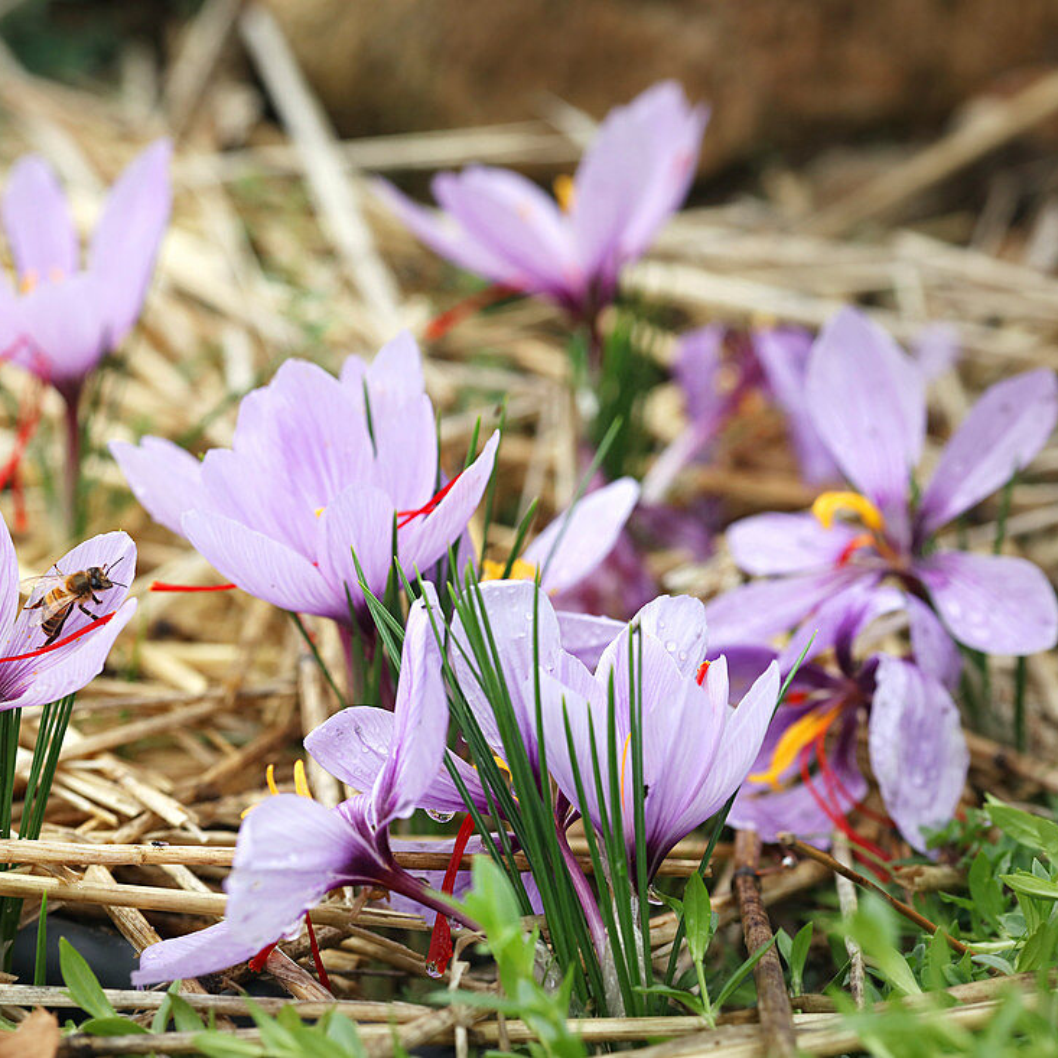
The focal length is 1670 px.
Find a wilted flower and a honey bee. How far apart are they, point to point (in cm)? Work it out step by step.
Wilted flower: pixel (322, 833), depth ≈ 18.5 cm
Honey bee: pixel (70, 596), depth ≈ 20.3 cm
Gap across the image ≈ 4.0 cm
Depth gap = 20.3 − 18.5 = 1.8 cm
Total distance = √(gap across the image² + depth gap²) = √(4.0² + 1.8²) = 4.4 cm
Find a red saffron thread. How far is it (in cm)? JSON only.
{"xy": [448, 889], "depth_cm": 20.1}
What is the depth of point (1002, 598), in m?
0.239
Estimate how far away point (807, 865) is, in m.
0.243
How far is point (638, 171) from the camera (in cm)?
30.0
